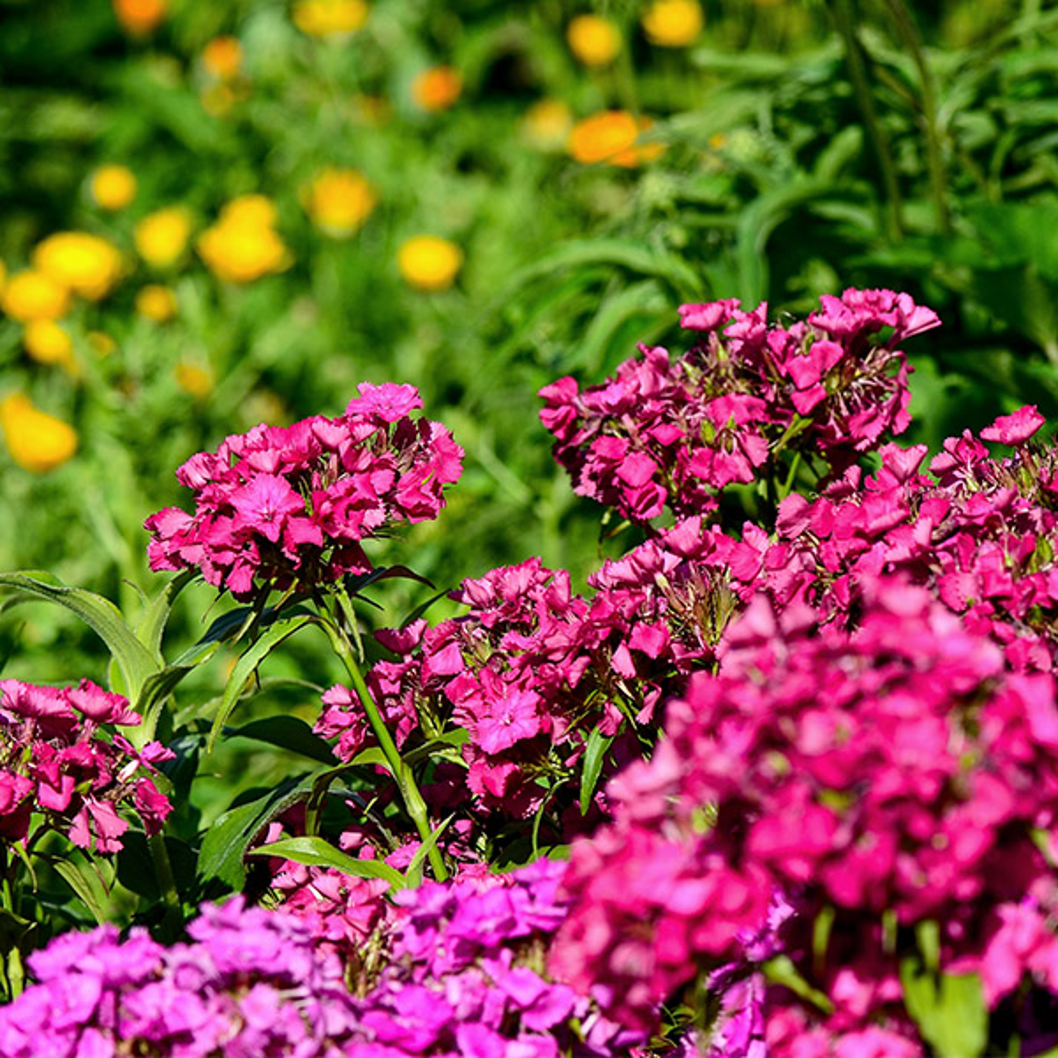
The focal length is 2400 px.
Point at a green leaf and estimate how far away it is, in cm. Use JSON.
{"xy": [328, 859], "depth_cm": 62.7}
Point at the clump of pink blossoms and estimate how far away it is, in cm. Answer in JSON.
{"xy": [737, 402], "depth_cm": 64.5}
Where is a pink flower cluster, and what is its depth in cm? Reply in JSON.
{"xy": [542, 670], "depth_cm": 61.5}
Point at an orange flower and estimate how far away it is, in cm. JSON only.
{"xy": [612, 140], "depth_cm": 136.6}
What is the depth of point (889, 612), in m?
0.515
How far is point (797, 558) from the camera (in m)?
0.620
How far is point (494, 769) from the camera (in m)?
0.620
